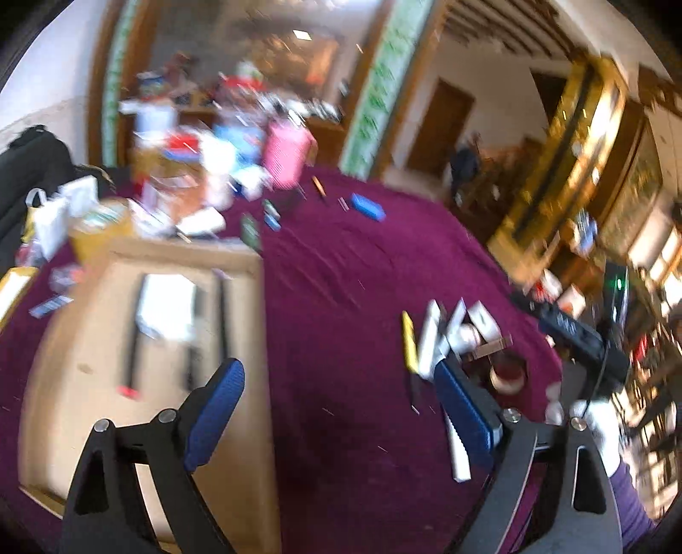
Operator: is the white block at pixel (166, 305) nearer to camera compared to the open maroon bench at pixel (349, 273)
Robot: Yep.
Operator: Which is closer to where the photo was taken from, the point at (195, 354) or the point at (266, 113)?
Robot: Pretty sure it's the point at (195, 354).
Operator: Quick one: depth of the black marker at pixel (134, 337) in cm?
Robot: That's 19.7 cm.
